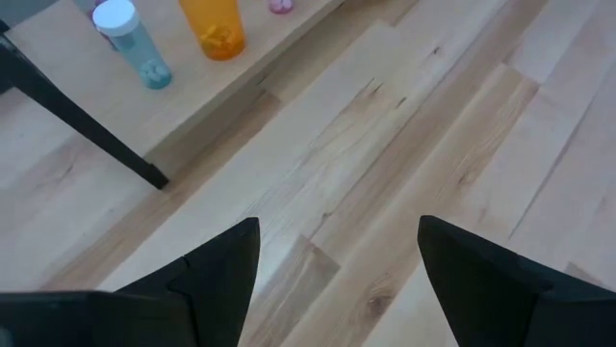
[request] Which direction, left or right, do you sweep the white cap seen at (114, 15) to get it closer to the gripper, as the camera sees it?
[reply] right
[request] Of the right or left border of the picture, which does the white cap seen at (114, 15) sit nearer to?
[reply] left
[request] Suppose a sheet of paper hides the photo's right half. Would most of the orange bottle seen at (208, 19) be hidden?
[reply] no
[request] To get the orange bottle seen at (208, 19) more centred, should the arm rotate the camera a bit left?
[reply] yes
